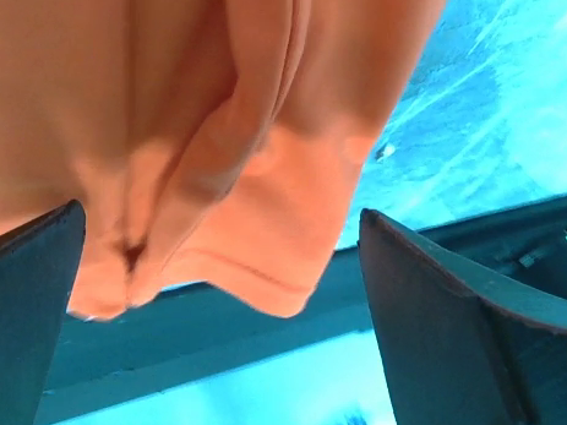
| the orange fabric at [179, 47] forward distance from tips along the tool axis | 2.3 cm |
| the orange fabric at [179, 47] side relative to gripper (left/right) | Left |
